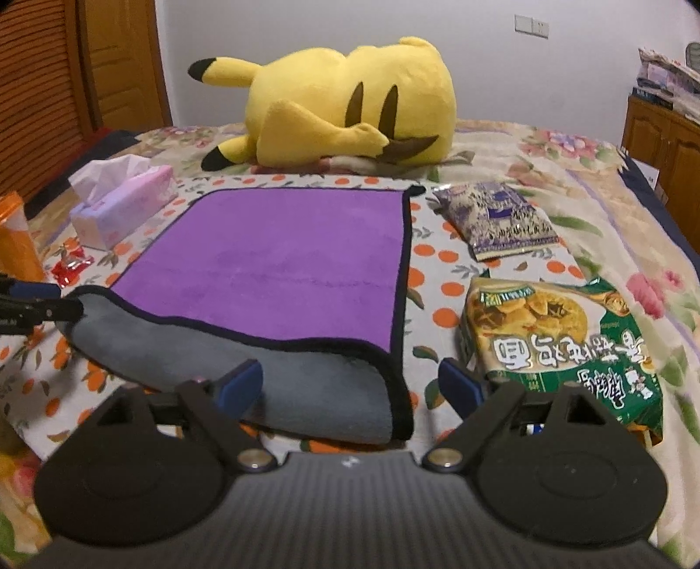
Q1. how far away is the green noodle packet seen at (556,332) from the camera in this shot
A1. About 169 millimetres from the camera.

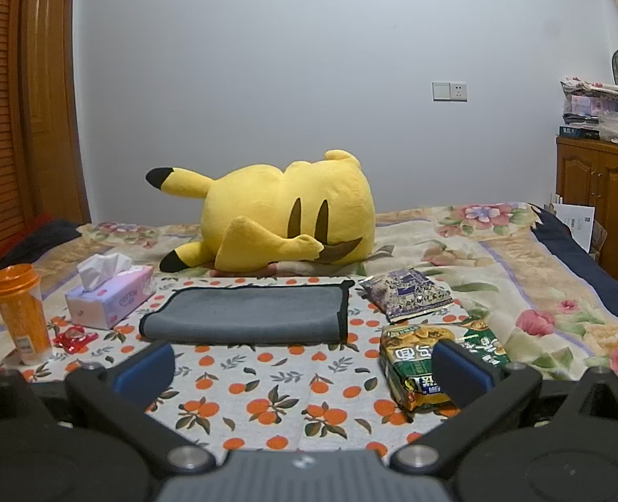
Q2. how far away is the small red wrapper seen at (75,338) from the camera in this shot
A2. About 503 millimetres from the camera.

